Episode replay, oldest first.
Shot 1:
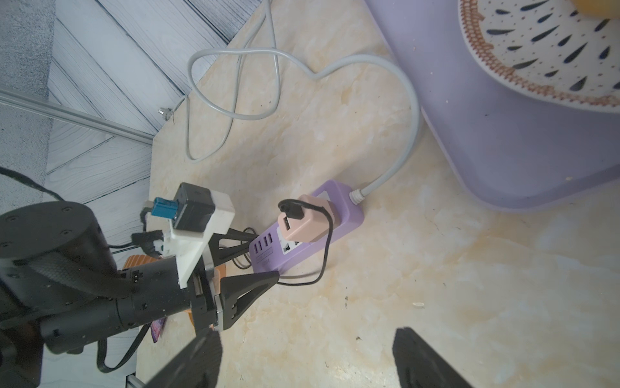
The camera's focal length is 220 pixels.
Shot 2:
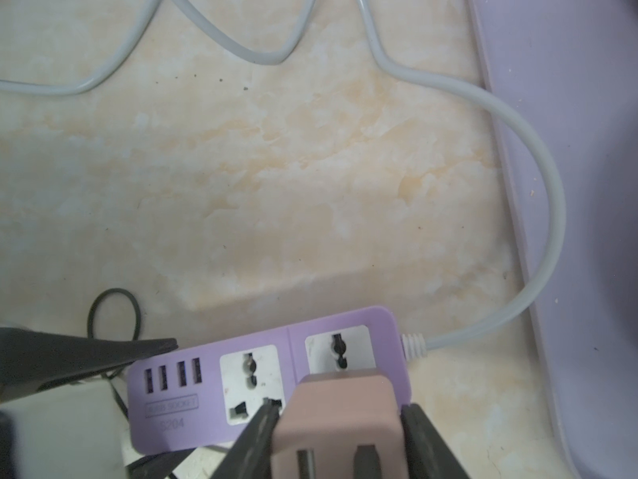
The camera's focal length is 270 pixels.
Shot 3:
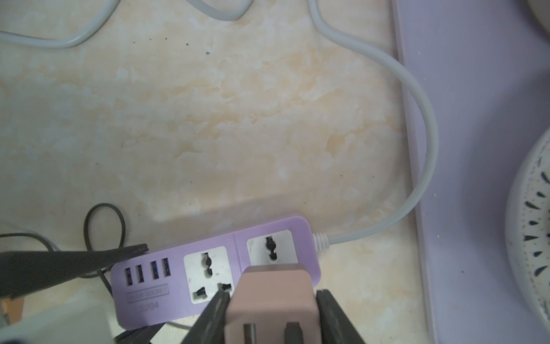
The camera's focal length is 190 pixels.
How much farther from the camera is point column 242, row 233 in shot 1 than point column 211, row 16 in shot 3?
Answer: 10.6 cm
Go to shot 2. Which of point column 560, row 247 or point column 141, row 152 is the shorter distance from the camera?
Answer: Point column 560, row 247
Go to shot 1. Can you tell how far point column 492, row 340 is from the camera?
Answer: About 15.3 cm
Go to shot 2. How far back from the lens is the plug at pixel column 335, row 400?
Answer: About 8.9 cm
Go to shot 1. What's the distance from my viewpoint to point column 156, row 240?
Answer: About 19.8 cm
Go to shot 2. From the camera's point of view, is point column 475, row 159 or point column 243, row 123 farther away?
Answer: Point column 243, row 123
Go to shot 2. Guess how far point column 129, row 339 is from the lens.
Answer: About 19.6 cm
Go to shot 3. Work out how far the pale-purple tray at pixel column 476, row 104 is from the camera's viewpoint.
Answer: About 16.0 cm
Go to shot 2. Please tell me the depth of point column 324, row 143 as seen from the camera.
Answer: About 19.4 cm
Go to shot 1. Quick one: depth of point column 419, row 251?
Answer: About 18.8 cm
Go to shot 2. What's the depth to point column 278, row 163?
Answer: About 19.8 cm
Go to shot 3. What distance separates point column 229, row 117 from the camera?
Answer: About 17.7 cm
